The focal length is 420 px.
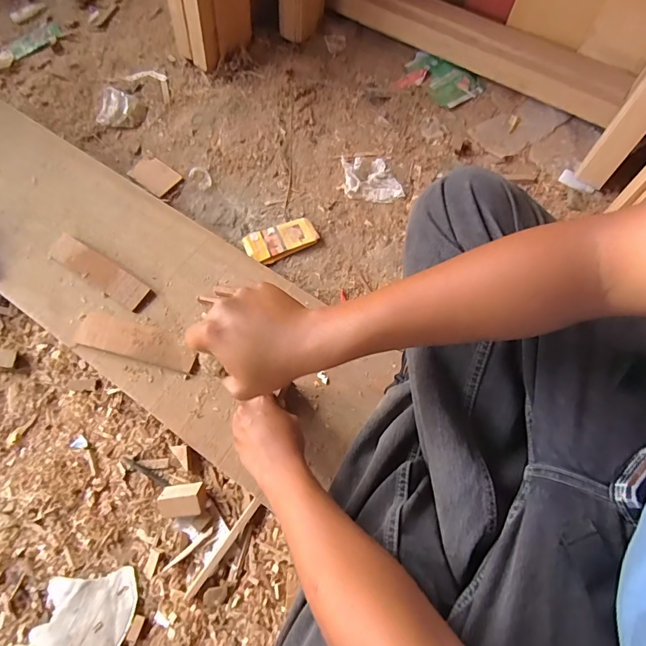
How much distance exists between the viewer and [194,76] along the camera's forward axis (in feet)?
2.867

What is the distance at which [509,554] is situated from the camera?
335 millimetres

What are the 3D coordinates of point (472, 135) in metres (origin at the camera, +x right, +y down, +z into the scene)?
(0.291, -0.365, 0.811)

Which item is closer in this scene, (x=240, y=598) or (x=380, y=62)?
(x=240, y=598)

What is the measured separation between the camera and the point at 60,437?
24.79 inches

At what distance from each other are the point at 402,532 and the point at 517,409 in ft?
0.530

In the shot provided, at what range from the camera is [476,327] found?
1.103 feet

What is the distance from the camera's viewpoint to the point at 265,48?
0.886 metres

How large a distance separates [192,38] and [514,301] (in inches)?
33.04

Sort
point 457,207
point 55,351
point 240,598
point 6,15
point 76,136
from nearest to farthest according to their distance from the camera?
1. point 457,207
2. point 240,598
3. point 55,351
4. point 76,136
5. point 6,15

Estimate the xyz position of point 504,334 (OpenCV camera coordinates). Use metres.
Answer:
(0.147, 0.010, 0.337)

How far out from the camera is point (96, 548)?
569 millimetres

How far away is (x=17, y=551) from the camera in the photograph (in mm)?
562

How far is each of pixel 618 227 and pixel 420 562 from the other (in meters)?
0.305

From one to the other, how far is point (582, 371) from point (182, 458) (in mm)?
509

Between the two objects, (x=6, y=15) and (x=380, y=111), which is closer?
(x=380, y=111)

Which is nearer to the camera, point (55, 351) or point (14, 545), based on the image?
point (14, 545)

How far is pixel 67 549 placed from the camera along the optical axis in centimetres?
56.6

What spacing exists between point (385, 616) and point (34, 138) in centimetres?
92.4

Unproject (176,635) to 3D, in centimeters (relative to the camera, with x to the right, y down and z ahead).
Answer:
(-18.5, 39.6, 52.8)

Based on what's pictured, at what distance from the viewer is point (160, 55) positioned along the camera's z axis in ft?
2.977

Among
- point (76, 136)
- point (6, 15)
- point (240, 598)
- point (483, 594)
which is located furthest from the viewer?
point (6, 15)

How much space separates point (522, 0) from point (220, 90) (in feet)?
1.997
